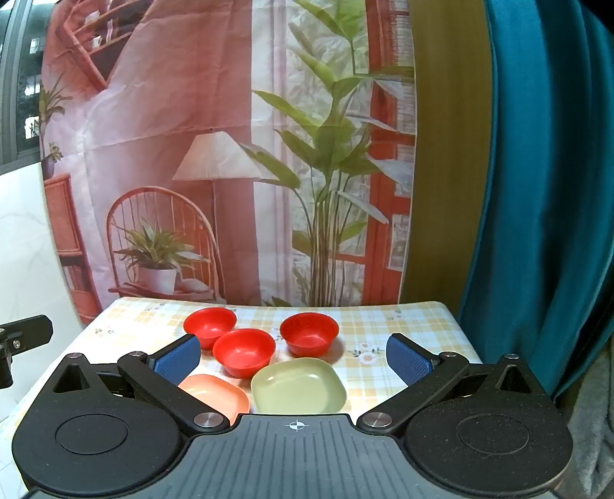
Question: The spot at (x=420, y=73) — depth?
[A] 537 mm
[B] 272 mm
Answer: A

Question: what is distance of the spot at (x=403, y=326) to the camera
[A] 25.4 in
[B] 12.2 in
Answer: A

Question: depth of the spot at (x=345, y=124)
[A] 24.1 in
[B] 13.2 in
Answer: A

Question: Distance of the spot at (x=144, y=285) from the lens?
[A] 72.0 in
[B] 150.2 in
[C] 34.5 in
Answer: C

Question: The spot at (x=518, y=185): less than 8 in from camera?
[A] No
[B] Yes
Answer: A

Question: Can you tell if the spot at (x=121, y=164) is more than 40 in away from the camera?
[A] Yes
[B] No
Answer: B

